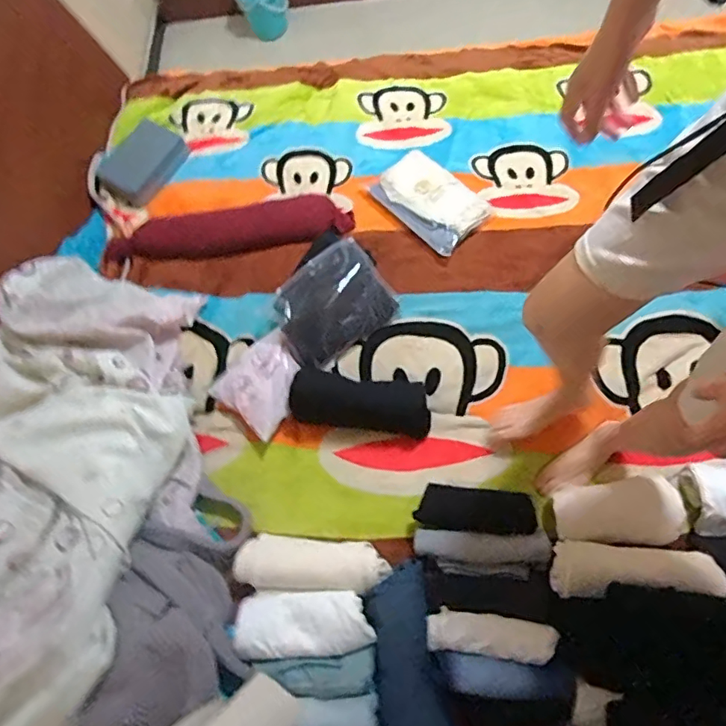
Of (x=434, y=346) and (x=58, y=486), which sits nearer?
(x=58, y=486)

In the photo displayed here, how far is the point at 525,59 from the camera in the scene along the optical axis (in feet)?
5.324

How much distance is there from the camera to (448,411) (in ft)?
3.848

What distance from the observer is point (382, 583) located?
1.004m

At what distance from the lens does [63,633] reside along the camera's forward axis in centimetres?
78.8

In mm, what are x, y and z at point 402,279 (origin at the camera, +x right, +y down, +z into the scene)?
(97, -206, 1303)

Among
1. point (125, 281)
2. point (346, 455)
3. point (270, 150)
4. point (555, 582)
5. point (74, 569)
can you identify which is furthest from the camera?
point (270, 150)

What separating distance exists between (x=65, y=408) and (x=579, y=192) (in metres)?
1.314

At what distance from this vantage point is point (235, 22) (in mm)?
2412

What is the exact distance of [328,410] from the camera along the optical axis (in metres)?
1.197

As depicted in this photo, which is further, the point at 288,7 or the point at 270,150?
the point at 288,7

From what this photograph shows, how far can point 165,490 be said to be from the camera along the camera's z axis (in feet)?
3.430

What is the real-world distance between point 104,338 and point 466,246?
86.7cm

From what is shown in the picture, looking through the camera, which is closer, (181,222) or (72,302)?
(72,302)

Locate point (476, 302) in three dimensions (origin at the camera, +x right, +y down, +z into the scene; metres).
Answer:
(0.273, -0.144, 1.263)

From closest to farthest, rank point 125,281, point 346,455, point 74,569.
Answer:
point 74,569 < point 346,455 < point 125,281

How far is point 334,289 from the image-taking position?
1178 millimetres

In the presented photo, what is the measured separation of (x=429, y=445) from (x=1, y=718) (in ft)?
2.719

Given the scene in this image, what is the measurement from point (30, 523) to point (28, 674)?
259mm

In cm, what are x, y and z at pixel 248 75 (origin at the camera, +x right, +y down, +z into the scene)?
(-36.0, -90.1, 165.1)

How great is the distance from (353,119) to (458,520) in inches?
45.33

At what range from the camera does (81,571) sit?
83.0 centimetres

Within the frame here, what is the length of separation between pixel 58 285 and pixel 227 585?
749 millimetres
